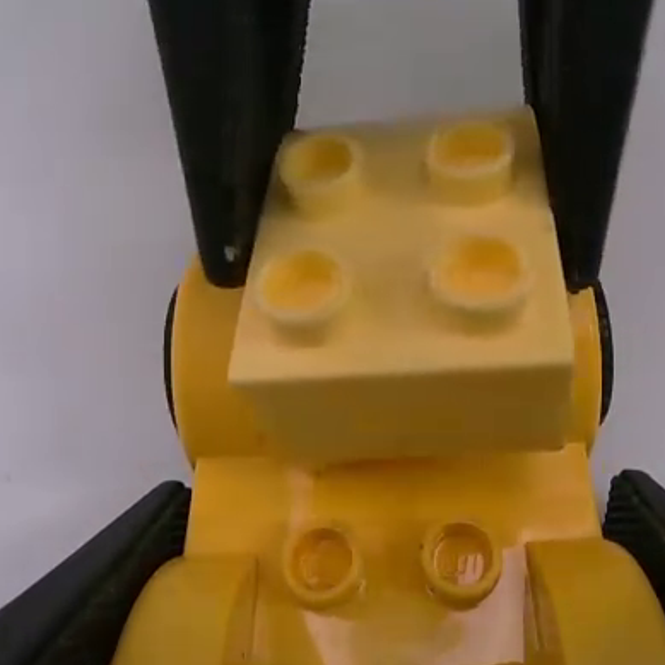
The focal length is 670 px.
Tell me whether the pale yellow brick is above or below the gripper axis in the wrist view, and how far.
a. up 4 cm
b. down 4 cm
-> a.
How far is the pale yellow brick from me, looking through this camera?
a. 7 cm
b. 10 cm
-> a.
